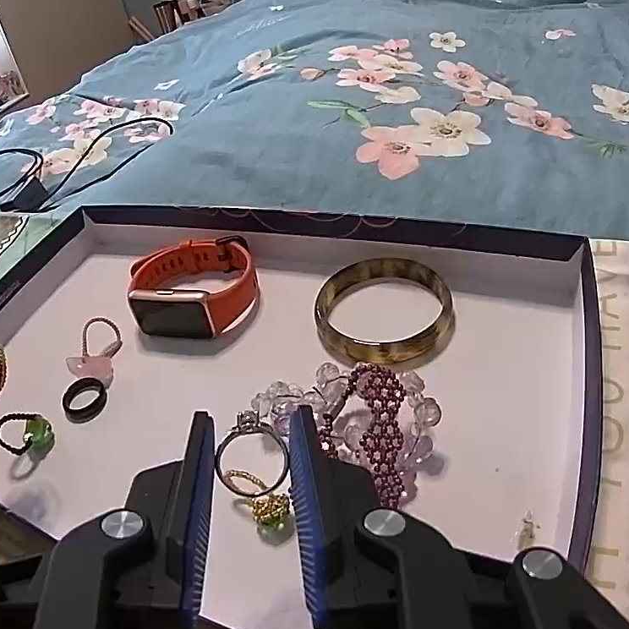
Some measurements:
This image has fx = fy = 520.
Tell me if the orange-strapped watch at (x=182, y=311) would slide into a 1 inch opening without touching the sides. Answer in JSON.
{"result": false}
